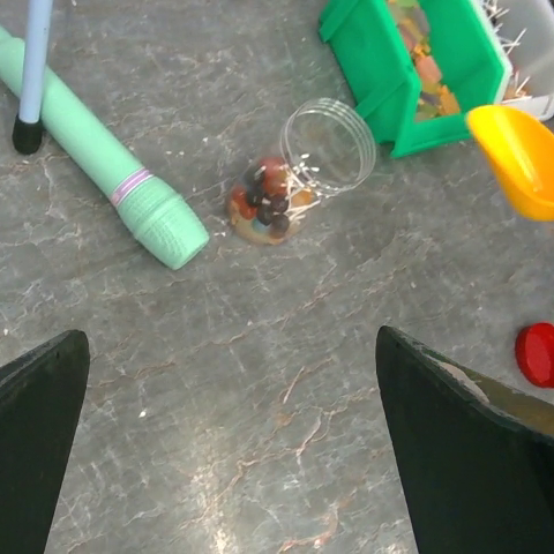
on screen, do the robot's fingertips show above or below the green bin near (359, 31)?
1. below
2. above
1
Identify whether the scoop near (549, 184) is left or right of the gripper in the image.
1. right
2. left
1
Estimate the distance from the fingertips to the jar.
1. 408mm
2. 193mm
2
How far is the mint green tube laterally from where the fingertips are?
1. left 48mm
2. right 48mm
1
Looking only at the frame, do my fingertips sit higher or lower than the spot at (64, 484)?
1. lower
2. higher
2
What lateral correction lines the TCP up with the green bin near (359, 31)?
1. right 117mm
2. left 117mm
1
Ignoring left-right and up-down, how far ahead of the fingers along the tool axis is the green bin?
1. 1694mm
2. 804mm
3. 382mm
3
